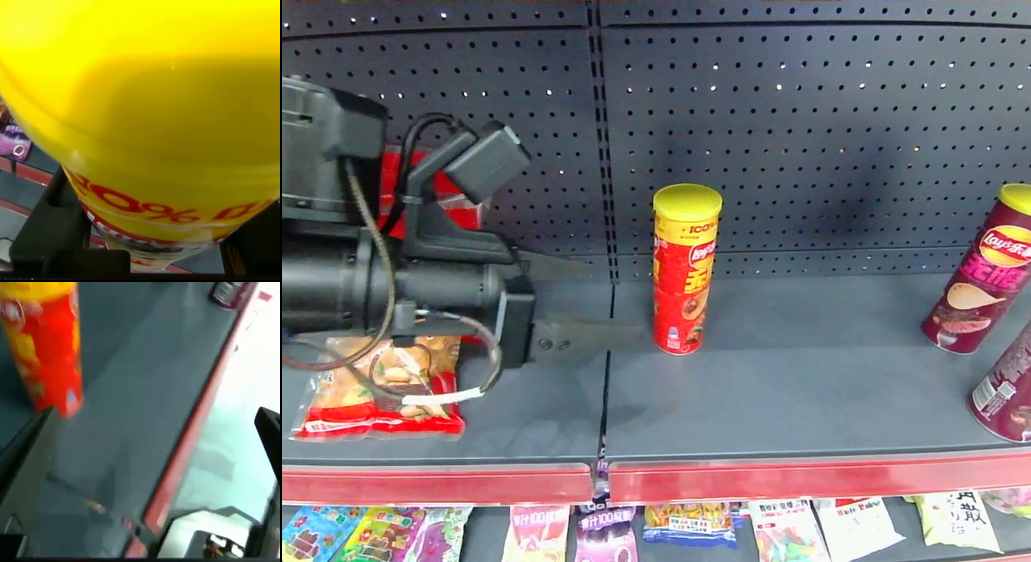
<question>Straight-line distance, the point at (11, 168) to the point at (40, 171)?
A: 3.8 inches
B: 2.2 inches
C: 6.9 inches</question>
<answer>A: 3.8 inches</answer>
<question>When you look at this picture and think about how far things are from the camera, which would you say is nearer, the point at (40, 171) or the point at (7, 212)?
A: the point at (7, 212)
B: the point at (40, 171)</question>
<answer>B: the point at (40, 171)</answer>
<question>What is the distance between the camera and the point at (22, 194)?
A: 27.5 inches
B: 40.4 inches
C: 59.4 inches
D: 18.7 inches</question>
<answer>B: 40.4 inches</answer>
<question>What distance is the point at (9, 194) from the camera at?
A: 158.2 inches
B: 313.7 inches
C: 40.3 inches
D: 79.8 inches</question>
<answer>C: 40.3 inches</answer>
<question>Tell me the distance between the camera and the point at (11, 168).
A: 27.7 inches
B: 13.6 inches</question>
<answer>A: 27.7 inches</answer>
<question>Tell me the distance from the viewpoint to the point at (26, 171).
A: 14.3 inches
B: 3.9 inches
C: 27.3 inches
D: 7.5 inches</question>
<answer>C: 27.3 inches</answer>
